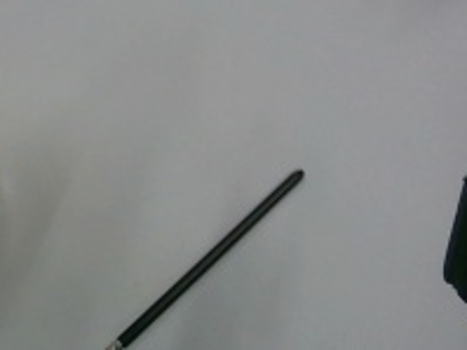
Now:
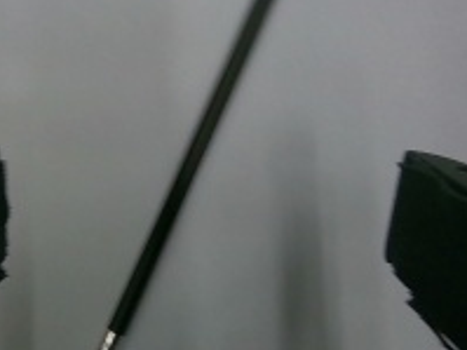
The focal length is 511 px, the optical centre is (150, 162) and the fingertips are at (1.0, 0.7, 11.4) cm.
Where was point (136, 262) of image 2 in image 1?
[161, 296]
